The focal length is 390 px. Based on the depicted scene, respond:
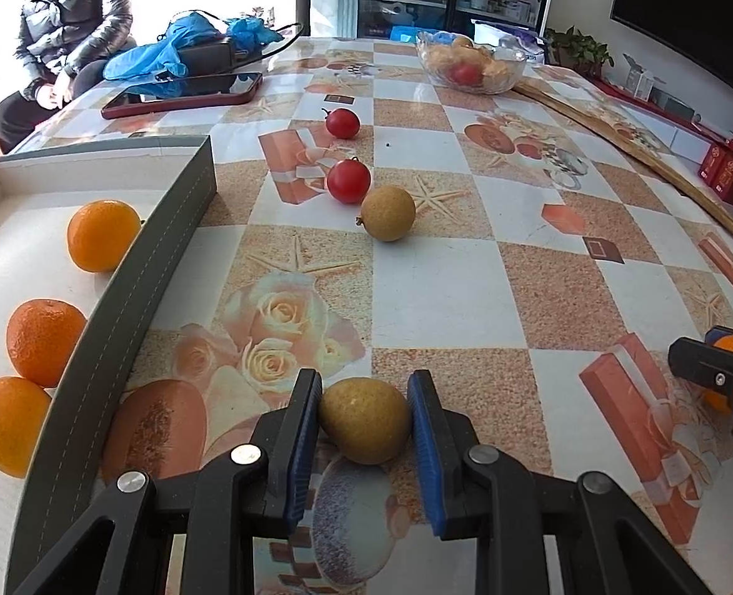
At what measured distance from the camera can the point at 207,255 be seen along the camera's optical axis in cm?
16.7

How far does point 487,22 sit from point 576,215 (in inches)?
65.99

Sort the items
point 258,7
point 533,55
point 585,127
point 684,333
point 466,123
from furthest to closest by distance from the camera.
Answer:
point 533,55 → point 258,7 → point 585,127 → point 466,123 → point 684,333

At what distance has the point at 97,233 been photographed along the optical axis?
0.440 feet

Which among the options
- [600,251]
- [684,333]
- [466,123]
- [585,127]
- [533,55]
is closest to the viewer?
[684,333]

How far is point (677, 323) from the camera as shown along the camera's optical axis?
0.529ft

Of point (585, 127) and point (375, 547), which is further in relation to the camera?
point (585, 127)

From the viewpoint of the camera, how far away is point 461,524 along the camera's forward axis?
64mm

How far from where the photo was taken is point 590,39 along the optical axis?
146.9 cm

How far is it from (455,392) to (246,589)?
100 mm

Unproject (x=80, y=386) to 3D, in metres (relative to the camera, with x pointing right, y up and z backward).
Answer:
(-0.085, -0.028, -0.090)

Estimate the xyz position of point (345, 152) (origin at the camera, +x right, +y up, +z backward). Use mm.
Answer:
(-13, 95, -239)

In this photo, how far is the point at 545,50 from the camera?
1.282 m

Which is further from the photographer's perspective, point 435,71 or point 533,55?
point 533,55

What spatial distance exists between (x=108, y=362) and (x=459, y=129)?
0.282 metres

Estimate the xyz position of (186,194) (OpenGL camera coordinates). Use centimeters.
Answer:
(-8.4, 4.7, -16.0)

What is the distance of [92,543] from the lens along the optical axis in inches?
1.82

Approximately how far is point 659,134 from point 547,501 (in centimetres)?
252.7

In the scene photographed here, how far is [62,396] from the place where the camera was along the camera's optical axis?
0.080m

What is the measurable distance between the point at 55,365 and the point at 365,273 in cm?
13.0

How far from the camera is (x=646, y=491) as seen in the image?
104mm

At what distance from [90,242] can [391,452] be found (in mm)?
146

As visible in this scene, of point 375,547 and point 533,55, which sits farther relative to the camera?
point 533,55
